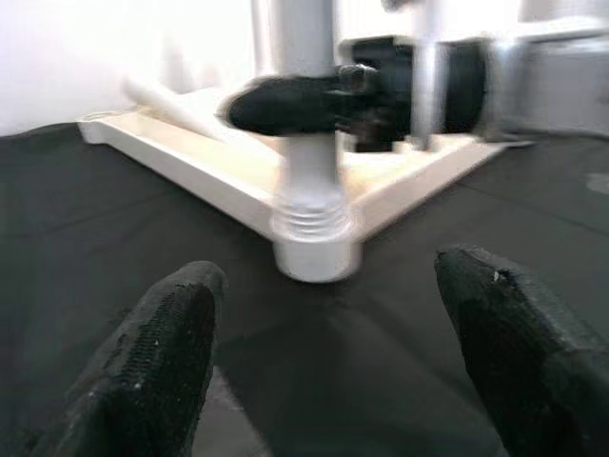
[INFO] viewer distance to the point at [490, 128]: 7 inches
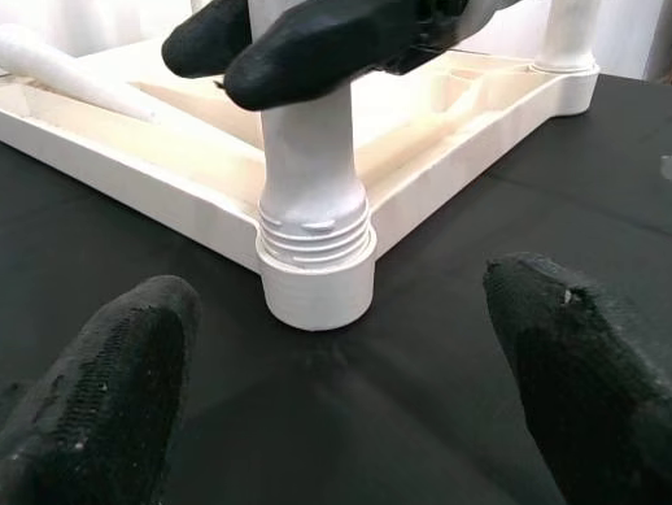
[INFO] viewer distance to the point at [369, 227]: 9 inches
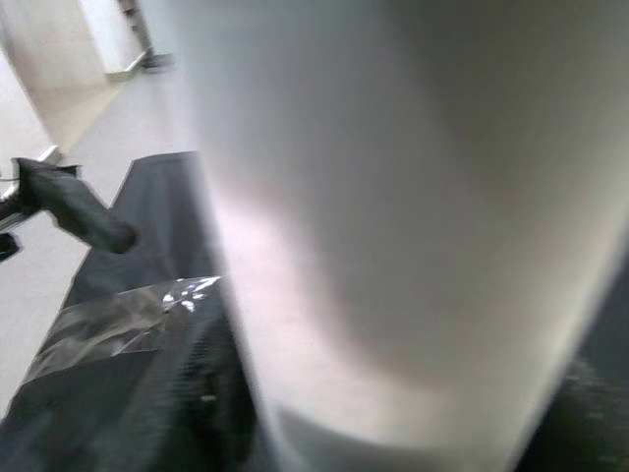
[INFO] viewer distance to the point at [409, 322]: 2 inches
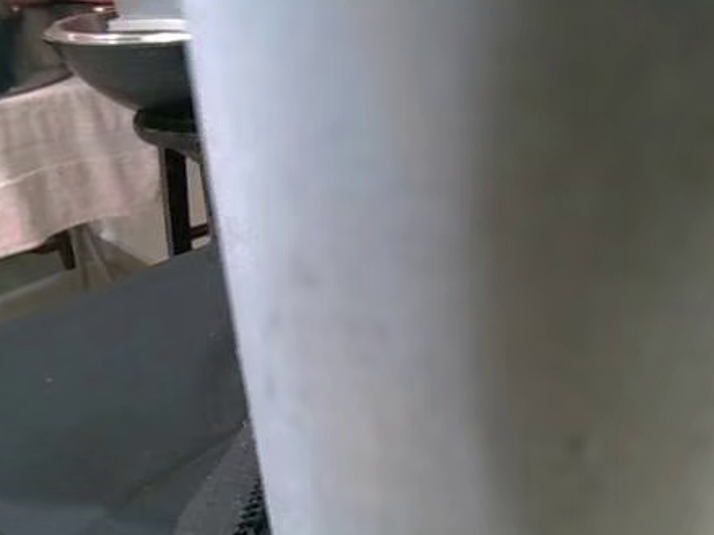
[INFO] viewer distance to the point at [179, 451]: 11 inches
